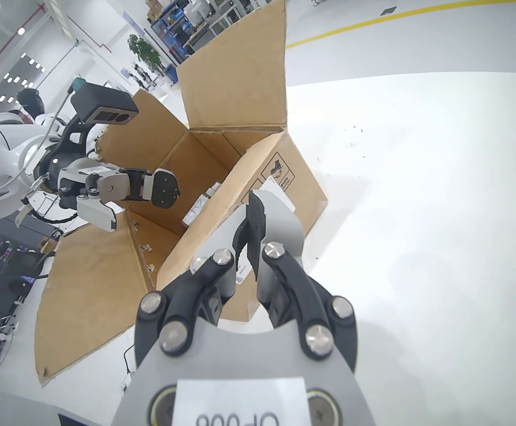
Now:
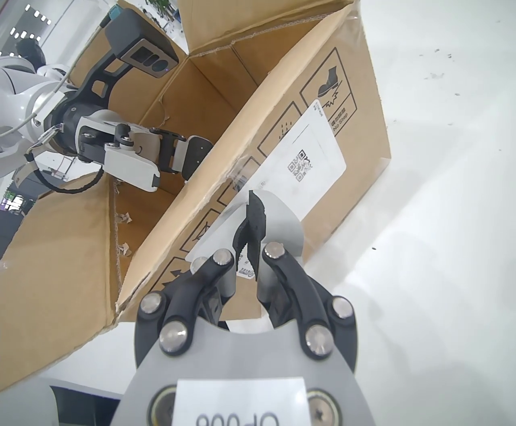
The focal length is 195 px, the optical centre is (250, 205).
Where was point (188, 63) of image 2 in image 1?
[189, 134]
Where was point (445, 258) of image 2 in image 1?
[356, 259]
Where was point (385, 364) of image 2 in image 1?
hidden
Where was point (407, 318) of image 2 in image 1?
hidden
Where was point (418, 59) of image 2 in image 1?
[342, 132]
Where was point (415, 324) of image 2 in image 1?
hidden
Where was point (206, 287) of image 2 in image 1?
on the gripper
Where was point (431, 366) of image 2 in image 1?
hidden
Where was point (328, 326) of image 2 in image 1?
on the gripper
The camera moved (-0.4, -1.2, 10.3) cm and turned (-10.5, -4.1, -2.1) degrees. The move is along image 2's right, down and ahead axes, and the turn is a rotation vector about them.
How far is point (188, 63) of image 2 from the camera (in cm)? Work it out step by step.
In image 1: (189, 134)
Lens distortion: too large to triangulate
Estimated depth ≈ 31.0 cm
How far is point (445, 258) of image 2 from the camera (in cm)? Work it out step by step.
In image 1: (356, 259)
Lens distortion: too large to triangulate
Estimated depth ≈ 14.7 cm
